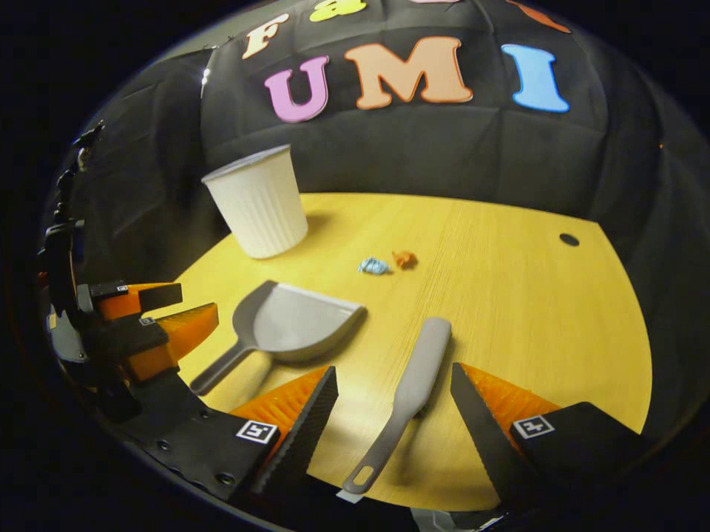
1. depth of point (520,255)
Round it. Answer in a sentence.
In this image, the depth of point (520,255) is roughly 14 inches.
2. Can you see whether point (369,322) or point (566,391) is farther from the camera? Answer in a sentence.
Of point (369,322) and point (566,391), the camera is farther from point (369,322).
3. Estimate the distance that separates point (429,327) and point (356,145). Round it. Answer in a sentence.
A straight line from point (429,327) to point (356,145) would be 24 inches long.
